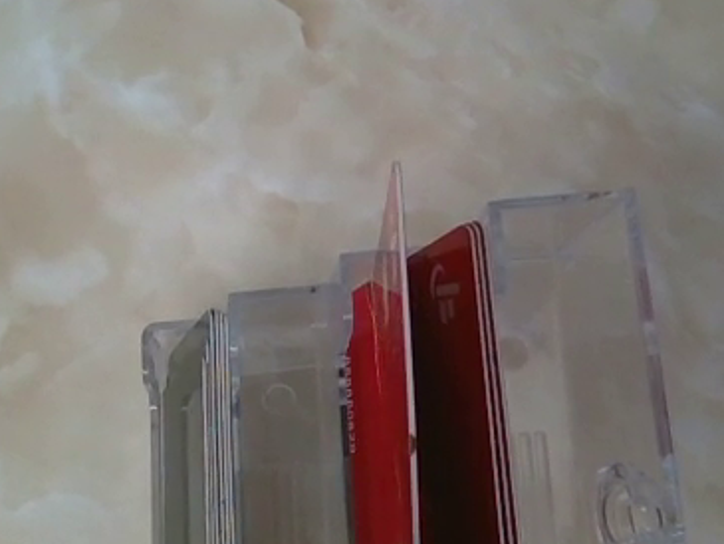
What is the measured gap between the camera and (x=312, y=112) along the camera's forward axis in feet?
0.766

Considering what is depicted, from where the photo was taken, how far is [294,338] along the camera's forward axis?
0.164 metres

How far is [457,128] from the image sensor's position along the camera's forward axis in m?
0.231

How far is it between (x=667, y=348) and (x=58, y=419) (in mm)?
166

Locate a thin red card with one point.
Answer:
[401,328]

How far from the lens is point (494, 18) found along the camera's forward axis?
240 mm

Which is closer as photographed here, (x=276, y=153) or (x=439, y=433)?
(x=439, y=433)

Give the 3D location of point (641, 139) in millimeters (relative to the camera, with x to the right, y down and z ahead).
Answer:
(83, -39, 228)

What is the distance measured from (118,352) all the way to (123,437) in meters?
0.023

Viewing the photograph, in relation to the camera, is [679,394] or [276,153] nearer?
[679,394]

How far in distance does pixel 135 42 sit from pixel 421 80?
0.282ft

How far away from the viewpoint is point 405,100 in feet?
0.767

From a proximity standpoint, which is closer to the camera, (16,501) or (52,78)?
(16,501)

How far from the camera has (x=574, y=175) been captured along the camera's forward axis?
22.6 centimetres

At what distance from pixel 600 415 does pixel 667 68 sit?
150 mm

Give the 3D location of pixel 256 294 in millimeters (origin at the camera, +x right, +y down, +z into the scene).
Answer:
(-22, 5, 166)

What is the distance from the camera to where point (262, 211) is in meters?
0.226

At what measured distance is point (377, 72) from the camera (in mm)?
236
